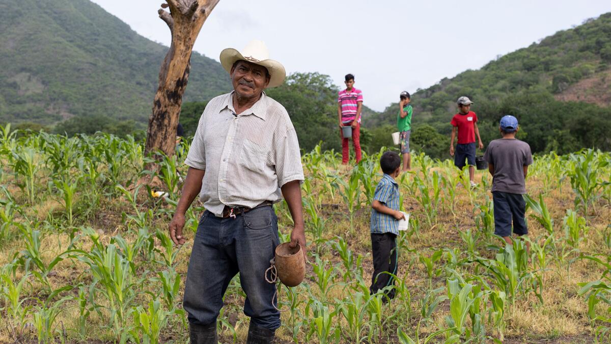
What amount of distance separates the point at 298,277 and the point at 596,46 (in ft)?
240

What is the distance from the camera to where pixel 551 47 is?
71562 mm

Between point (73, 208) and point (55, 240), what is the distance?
2.38 ft

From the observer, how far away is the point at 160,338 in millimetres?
3533

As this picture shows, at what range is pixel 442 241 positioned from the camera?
5684mm

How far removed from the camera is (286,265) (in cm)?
247

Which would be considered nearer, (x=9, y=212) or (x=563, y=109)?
(x=9, y=212)

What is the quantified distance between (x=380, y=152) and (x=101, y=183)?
4405mm

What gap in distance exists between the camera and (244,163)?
8.16ft

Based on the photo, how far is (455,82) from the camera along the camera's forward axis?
65.4m

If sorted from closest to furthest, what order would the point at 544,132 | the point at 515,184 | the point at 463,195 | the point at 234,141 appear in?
the point at 234,141 < the point at 515,184 < the point at 463,195 < the point at 544,132

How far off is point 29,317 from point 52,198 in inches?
111

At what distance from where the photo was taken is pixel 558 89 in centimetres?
5453

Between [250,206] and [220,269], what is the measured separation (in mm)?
393

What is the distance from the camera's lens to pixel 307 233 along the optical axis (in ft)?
19.7

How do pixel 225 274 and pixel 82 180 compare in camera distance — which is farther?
pixel 82 180

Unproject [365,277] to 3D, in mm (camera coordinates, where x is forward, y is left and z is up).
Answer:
(4781, -573, -1001)

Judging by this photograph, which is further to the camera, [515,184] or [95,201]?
[95,201]

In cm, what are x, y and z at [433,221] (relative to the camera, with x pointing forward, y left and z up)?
(618, -157, -61)

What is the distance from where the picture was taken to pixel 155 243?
17.7 ft

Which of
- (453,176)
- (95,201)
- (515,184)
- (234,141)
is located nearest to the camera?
(234,141)

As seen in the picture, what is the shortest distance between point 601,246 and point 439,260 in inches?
70.8

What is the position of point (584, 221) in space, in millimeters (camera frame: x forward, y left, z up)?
(5035, -2787, -499)
